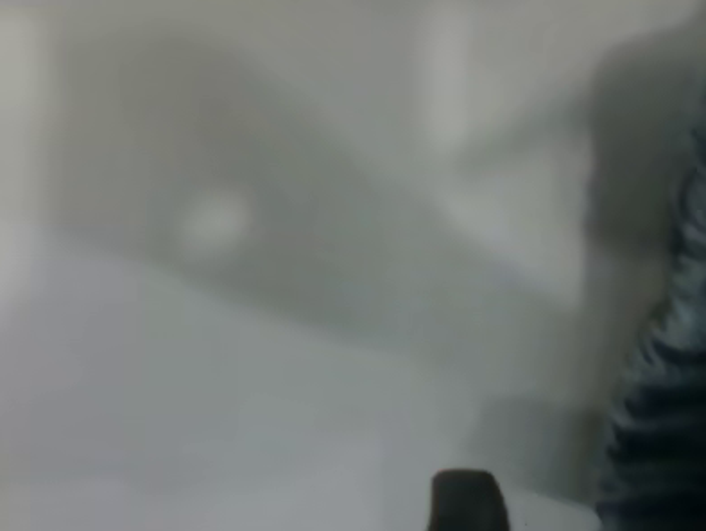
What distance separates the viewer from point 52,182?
13.5 cm

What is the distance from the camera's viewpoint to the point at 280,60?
13.7 centimetres

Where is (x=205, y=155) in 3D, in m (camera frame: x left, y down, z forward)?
(0.018, -0.014, 0.138)

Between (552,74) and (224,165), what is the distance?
4.5 cm

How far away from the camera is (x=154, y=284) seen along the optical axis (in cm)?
14.2

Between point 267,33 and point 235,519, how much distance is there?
2.64 inches

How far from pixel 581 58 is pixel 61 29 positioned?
6.7cm

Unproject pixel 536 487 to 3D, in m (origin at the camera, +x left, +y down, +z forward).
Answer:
(-0.027, 0.033, 0.162)

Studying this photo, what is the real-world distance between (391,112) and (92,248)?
0.042 meters

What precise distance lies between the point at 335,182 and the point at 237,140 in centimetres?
1.4

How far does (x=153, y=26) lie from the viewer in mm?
133

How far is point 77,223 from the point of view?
13.7 centimetres

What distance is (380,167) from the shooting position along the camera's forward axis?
144 millimetres

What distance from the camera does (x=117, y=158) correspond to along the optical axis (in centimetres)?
13.6

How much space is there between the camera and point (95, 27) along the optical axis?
0.131m

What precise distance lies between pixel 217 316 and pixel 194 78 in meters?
0.031

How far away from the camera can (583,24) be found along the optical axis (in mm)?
146

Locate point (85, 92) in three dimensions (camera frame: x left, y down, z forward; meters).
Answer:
(0.032, -0.021, 0.133)
